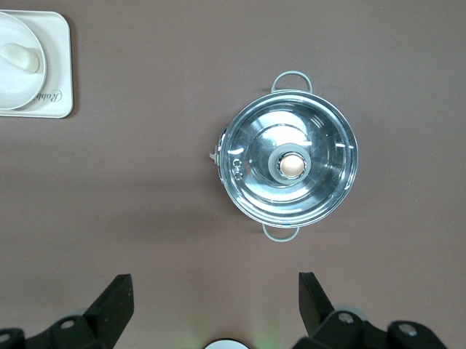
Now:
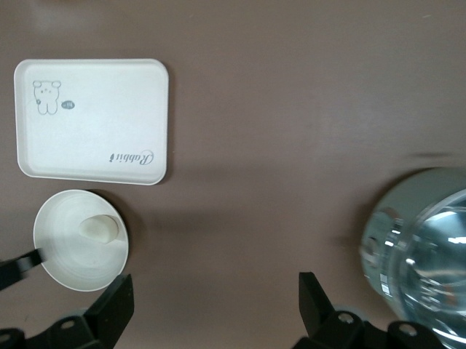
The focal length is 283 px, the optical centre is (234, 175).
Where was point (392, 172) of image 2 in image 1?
[243, 102]
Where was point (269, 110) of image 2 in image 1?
[151, 56]
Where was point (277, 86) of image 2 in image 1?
[156, 36]
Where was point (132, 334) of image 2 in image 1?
[54, 245]
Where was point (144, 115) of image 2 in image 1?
[51, 60]
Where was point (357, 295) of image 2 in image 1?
[224, 198]
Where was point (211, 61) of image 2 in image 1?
[104, 15]
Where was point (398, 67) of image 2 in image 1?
[243, 23]
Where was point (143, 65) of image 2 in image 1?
[47, 17]
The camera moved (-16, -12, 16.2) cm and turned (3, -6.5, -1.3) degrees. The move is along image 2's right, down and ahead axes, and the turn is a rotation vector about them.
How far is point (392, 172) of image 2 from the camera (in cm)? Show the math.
Same point in image 1: (243, 102)
Lens distortion: small
Corrected for the turn = (243, 102) rotated by (-3, 6.5, 1.3) degrees = (277, 118)
Shift in x = 277 - 392 = -115 px
Pixels from centre = 277 - 234 = 43 px
Depth = (focal length * move right - pixels from centre * move ahead) / shift = (283 * (-16) - 43 * 16.2) / (-115) = (-4528 - 696.6) / (-115) = -5224.6 / (-115) = 45.4 cm
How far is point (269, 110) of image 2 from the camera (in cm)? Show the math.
Same point in image 1: (151, 56)
Lens distortion: small
Corrected for the turn = (151, 56) rotated by (-3, 6.5, 1.3) degrees = (189, 74)
Shift in x = 189 - 269 = -80 px
Pixels from centre = 189 - 234 = -45 px
Depth = (focal length * move right - pixels from centre * move ahead) / shift = (283 * (-16) - (-45) * 16.2) / (-80) = (-4528 - (-729)) / (-80) = -3799 / (-80) = 47.5 cm
